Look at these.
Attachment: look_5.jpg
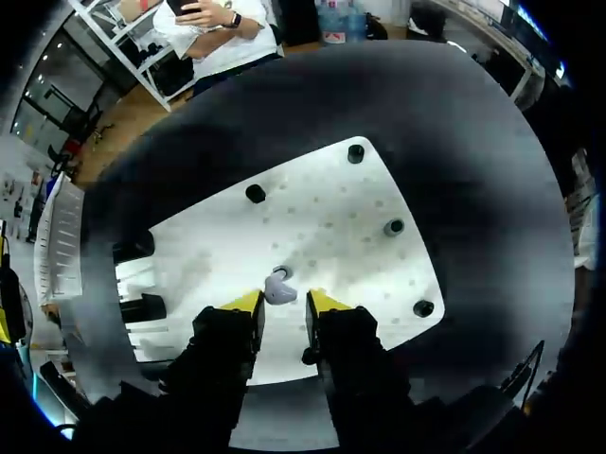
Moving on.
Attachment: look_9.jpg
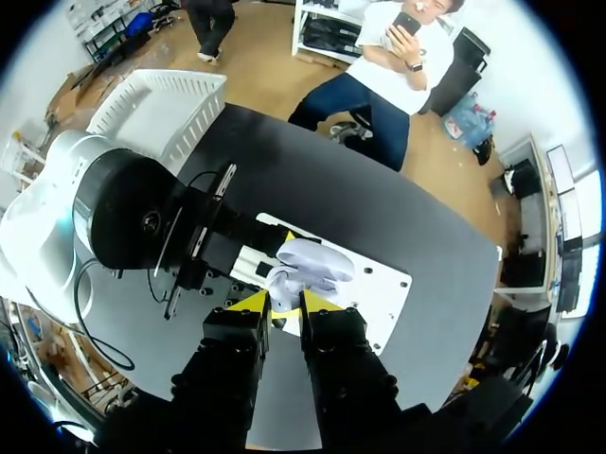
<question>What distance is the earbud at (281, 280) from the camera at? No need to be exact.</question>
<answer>around 11 centimetres</answer>
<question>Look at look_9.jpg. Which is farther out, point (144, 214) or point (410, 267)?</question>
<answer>point (410, 267)</answer>
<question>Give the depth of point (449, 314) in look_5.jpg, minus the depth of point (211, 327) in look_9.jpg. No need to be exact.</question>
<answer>4 centimetres</answer>
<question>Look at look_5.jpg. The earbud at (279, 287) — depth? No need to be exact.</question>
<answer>around 9 centimetres</answer>
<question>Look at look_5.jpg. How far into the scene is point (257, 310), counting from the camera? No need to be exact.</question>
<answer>around 9 centimetres</answer>
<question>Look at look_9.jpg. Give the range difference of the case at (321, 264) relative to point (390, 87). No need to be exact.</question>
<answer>around -54 centimetres</answer>
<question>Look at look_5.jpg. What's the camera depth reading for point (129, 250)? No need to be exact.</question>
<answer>around 14 centimetres</answer>
